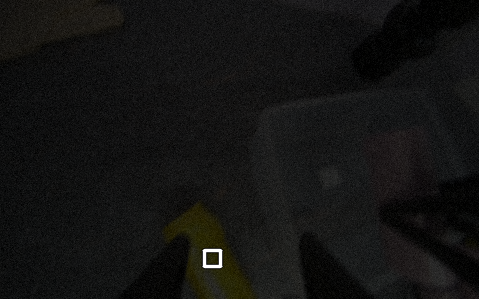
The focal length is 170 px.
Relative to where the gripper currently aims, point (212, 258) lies 3.1 cm left and 9.3 cm down.
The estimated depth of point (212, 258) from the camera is 18.0 cm.
